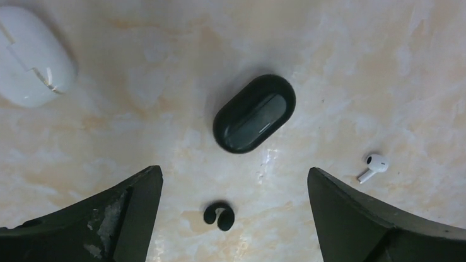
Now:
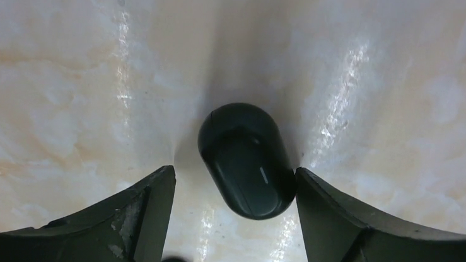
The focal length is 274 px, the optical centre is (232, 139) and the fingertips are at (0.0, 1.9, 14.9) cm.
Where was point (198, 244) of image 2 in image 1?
[241, 186]
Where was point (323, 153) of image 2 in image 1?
[335, 100]
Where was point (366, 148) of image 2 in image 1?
[361, 95]
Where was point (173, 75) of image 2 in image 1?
[245, 41]
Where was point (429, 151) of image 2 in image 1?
[396, 96]
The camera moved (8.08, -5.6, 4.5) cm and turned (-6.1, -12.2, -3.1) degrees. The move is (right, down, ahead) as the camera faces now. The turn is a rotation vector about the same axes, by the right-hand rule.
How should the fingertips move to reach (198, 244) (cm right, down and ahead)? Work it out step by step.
In image 1: (241, 186)
Lens distortion: small
With the camera's turn undone = (241, 186) rotated by (6.1, 12.2, 3.1) degrees = (298, 159)
Parallax in x = 298 − 198 = 100 px
Pixels from centre = 298 − 232 = 66 px
Depth = (focal length × move right − pixels from centre × move ahead) / parallax = (274 × 8.08 − 66 × 4.5) / 100 = (2213.92 − 297) / 100 = 1916.92 / 100 = 19.2 cm
Right of the camera = (x − centre x) × depth / focal length = (198 − 232) × 19.2 / 274 = -2.4 cm
Down from the camera = (y − centre y) × depth / focal length = (244 − 139) × 19.2 / 274 = 7.4 cm
From the fingertips = (right, down, depth) − fingertips = (-2.4, 7.4, 19.2) − (0.0, 1.9, 14.9) = (-2.4, 5.5, 4.3) cm
If I closed now, would that point be between the fingertips? no
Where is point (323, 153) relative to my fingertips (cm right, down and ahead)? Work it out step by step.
In image 1: (335, 100)
Lens distortion: small
With the camera's turn undone = (335, 100) rotated by (6.1, 12.2, 3.1) degrees = (415, 71)
Parallax in x = 415 − 323 = 92 px
Pixels from centre = 415 − 232 = 183 px
Depth = (focal length × move right − pixels from centre × move ahead) / parallax = (274 × 8.08 − 183 × 4.5) / 92 = (2213.92 − 823.5) / 92 = 1390.42 / 92 = 15.1 cm
Right of the camera = (x − centre x) × depth / focal length = (323 − 232) × 15.1 / 274 = 5.0 cm
Down from the camera = (y − centre y) × depth / focal length = (153 − 139) × 15.1 / 274 = 0.8 cm
From the fingertips = (right, down, depth) − fingertips = (5.0, 0.8, 15.1) − (0.0, 1.9, 14.9) = (5.0, -1.1, 0.2) cm
If I closed now, would that point be between the fingertips? no
